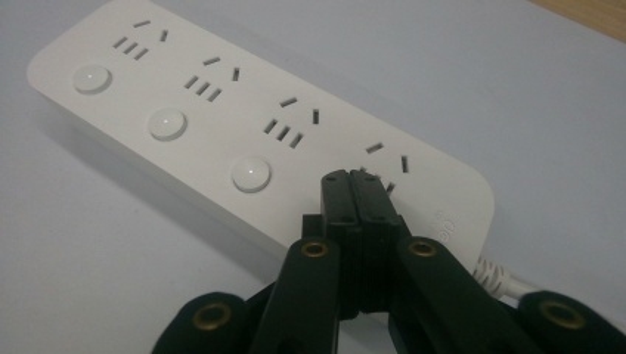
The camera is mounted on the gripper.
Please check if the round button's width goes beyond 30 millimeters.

no

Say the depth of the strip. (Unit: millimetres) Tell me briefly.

Maybe 132 millimeters.

